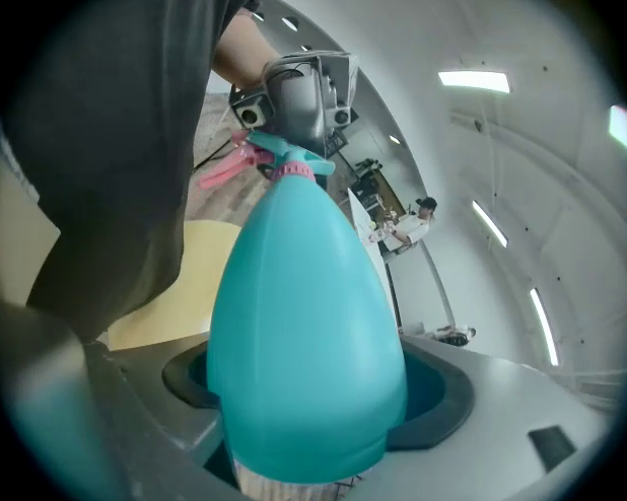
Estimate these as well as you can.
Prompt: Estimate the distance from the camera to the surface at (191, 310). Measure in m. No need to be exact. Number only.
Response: 0.3

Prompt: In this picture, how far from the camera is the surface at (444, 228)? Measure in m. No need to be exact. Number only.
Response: 4.7

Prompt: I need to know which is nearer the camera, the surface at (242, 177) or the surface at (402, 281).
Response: surface at (242, 177)

